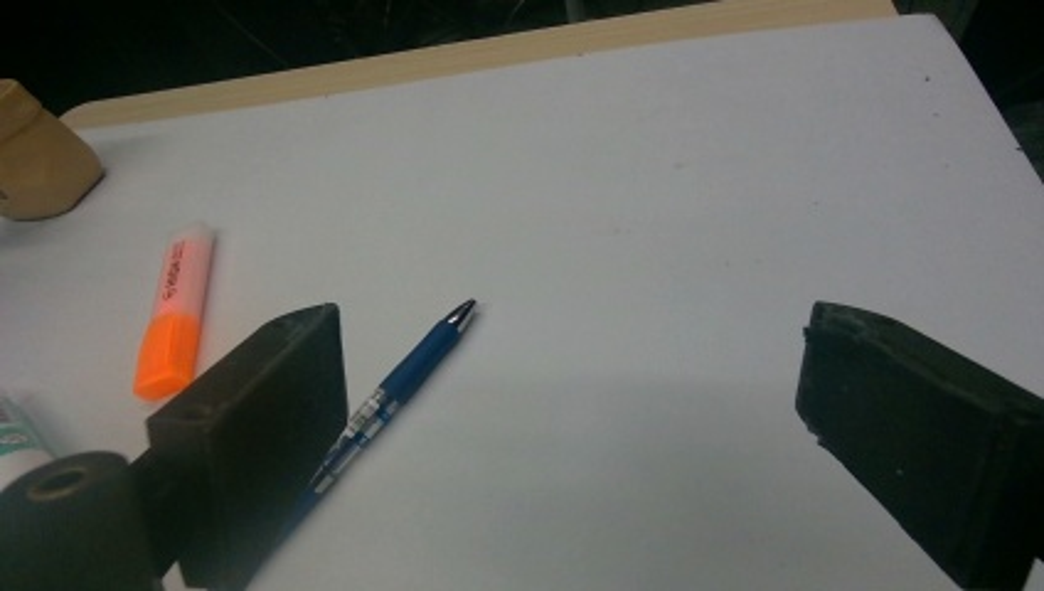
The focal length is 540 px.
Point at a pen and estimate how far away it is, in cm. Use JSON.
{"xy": [414, 368], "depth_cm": 21.5}
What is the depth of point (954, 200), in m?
0.211
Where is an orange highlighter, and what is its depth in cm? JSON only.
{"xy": [168, 350], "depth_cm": 25.3}
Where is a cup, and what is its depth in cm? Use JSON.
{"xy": [48, 161], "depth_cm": 38.0}
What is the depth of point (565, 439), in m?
0.190
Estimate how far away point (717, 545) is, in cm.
15.7
